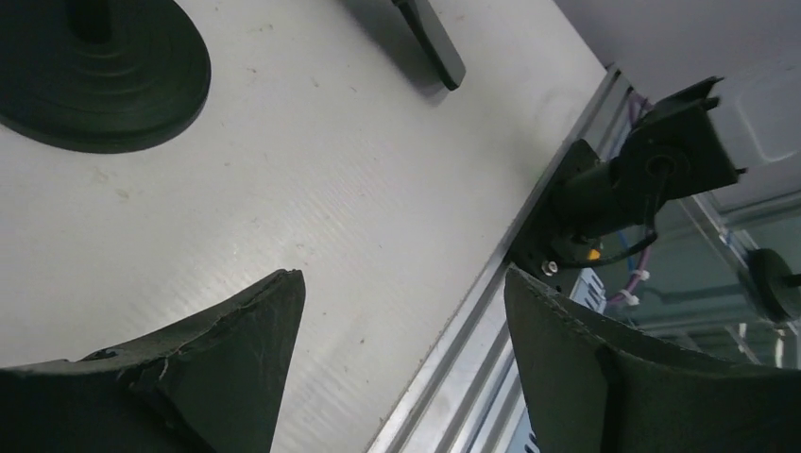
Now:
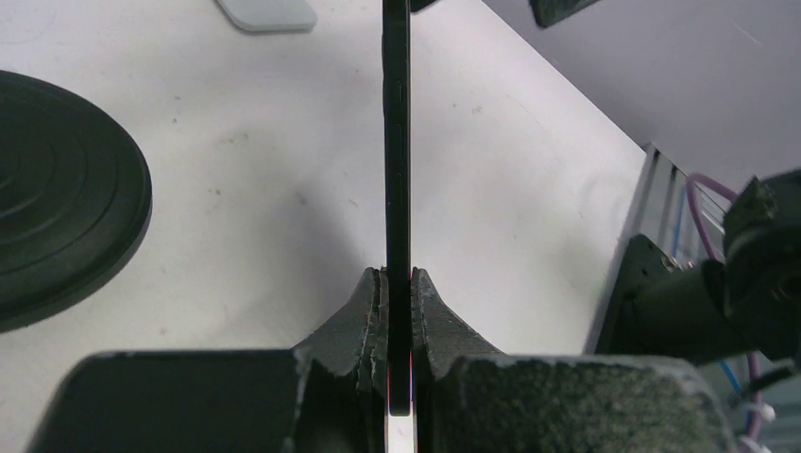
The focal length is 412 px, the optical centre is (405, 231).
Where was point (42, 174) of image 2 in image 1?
[141, 46]
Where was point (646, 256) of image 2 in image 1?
[583, 157]
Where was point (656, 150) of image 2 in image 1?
[617, 70]
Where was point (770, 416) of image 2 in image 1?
[645, 278]
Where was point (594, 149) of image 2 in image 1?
[560, 63]
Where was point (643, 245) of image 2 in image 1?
[583, 149]
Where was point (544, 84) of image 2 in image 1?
out of view
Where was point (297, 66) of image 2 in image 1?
out of view
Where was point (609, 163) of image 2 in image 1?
[571, 77]
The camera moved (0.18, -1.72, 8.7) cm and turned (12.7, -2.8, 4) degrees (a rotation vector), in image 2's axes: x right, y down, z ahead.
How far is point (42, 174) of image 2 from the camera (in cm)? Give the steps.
Same point in image 1: (141, 46)
Lens distortion: small
With the camera's turn undone = (141, 46) rotated by (-12.7, 2.8, -4) degrees = (176, 167)
Parallax in x = 176 - 42 = 134 px
Pixels from centre = 176 - 405 = -229 px
Depth = (focal length * move right - pixels from centre * move ahead) / parallax = (412 * 0.18 - (-229) * 8.7) / 134 = (74.16 - (-1992.3)) / 134 = 2066.46 / 134 = 15.4 cm
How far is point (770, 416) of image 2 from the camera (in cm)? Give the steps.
Same point in image 1: (645, 278)
Lens distortion: small
With the camera's turn undone = (645, 278) rotated by (-12.7, 2.8, -4) degrees = (692, 358)
Parallax in x = 692 - 770 = -78 px
Pixels from centre = 692 - 405 = 287 px
Depth = (focal length * move right - pixels from centre * move ahead) / parallax = (412 * 0.18 - 287 * 8.7) / (-78) = (74.16 - 2496.9) / (-78) = -2422.74 / (-78) = 31.1 cm
